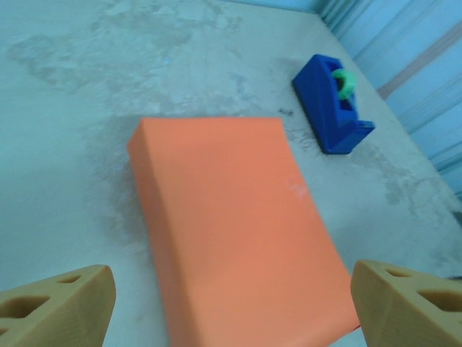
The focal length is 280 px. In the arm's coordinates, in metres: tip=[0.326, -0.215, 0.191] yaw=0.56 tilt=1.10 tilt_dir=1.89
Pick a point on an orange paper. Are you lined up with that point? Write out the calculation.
Orange paper: at (253, 274)
Where the gripper would land if lowered straight down: (136, 323)
Error right in the image ≈ 0.066 m
Error up in the image ≈ 0.030 m
Image right, in the arm's axes = (cos(yaw), sin(yaw)) = (cos(0.56), sin(0.56)) = (0.847, 0.531)
Image up, in the arm's axes = (-sin(yaw), cos(yaw)) = (-0.531, 0.847)
Move = error right × image right + error up × image up = 0.066 × (0.847, 0.531) + 0.030 × (-0.531, 0.847) = (0.040, 0.060) m
Target = tip + move = (0.326, -0.215) + (0.040, 0.060) = (0.366, -0.155) m
Length of the move = √(0.040² + 0.060²) = 0.072 m
Lined up (within 0.02 m)? 0.072 ≥ 0.02, so no
